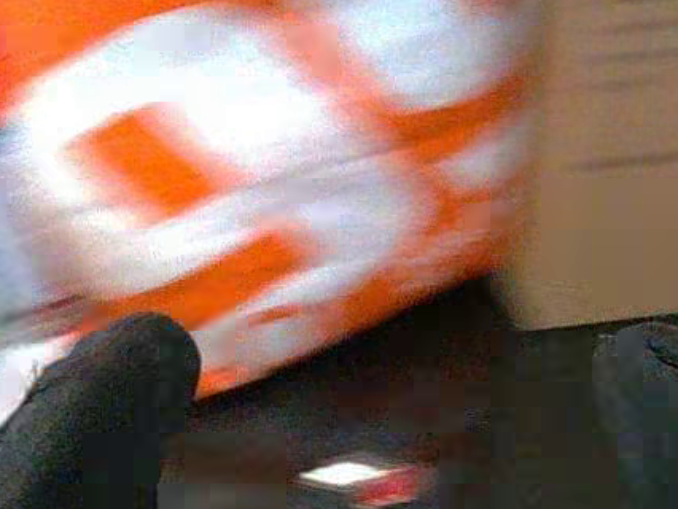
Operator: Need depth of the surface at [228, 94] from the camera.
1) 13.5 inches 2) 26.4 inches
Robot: 1)
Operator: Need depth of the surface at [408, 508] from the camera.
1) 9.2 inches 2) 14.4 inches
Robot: 2)
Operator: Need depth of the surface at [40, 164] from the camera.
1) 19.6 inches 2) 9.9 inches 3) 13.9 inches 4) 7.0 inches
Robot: 3)
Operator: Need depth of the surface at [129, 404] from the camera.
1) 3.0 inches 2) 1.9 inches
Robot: 1)
